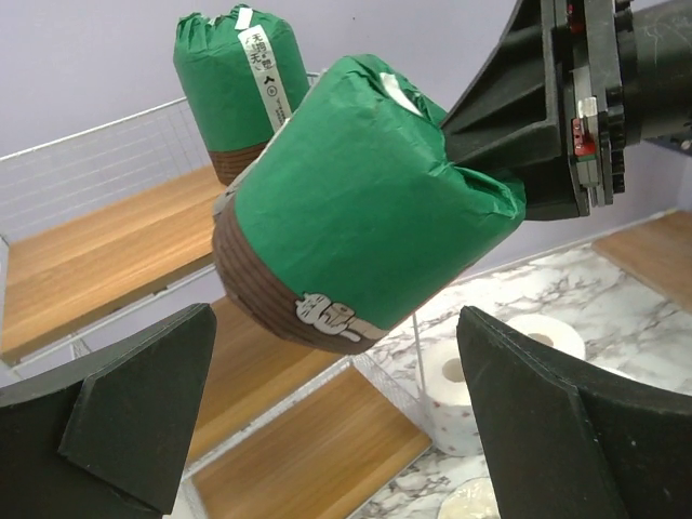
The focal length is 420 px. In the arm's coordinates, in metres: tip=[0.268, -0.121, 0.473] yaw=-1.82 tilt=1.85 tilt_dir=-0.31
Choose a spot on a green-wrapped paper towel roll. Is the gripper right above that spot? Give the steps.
Green-wrapped paper towel roll: at (354, 218)
Where the gripper would land: below the image
Offset right in the image ≈ 0.012 m
Offset up in the image ≈ 0.042 m
Image right, in the arm's axes = (cos(yaw), sin(yaw)) = (cos(-1.82), sin(-1.82)) = (-0.247, -0.969)
Image up, in the arm's axes = (-sin(yaw), cos(yaw)) = (0.969, -0.247)
Move = offset right × image right + offset up × image up = 0.012 × (-0.247, -0.969) + 0.042 × (0.969, -0.247) = (0.038, -0.022) m
Target = tip + move = (0.268, -0.121) + (0.038, -0.022) = (0.306, -0.143) m
Distance to move = √(0.038² + (-0.022)²) = 0.044 m
Lined up (within 0.02 m)? 0.044 ≥ 0.02, so no
